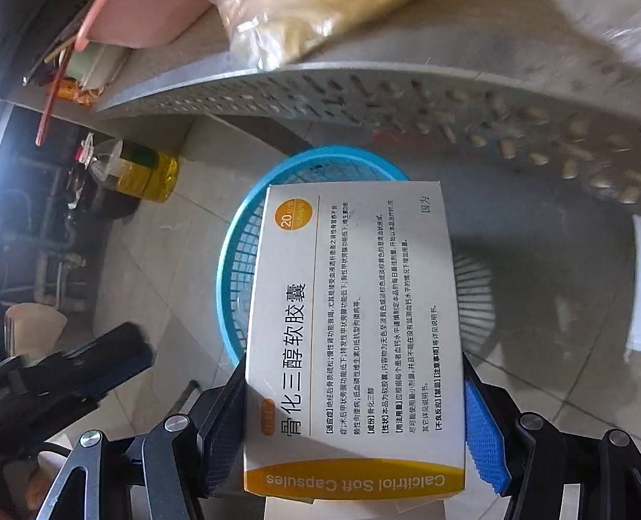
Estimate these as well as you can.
farther from camera (pixel (505,255) vs pixel (348,275)): Pixel (505,255).
range pixel (465,162) to pixel (494,347): 27.1cm.
distance between pixel (505,255) and pixel (151,62): 54.5cm.
range delta pixel (200,352) minus pixel (494,347): 35.4cm.
depth to pixel (465,162): 43.4cm.
dist pixel (348,275) to pixel (200,352): 72.6cm.
farther item, pixel (219,471) vs pixel (151,62): Pixel (151,62).
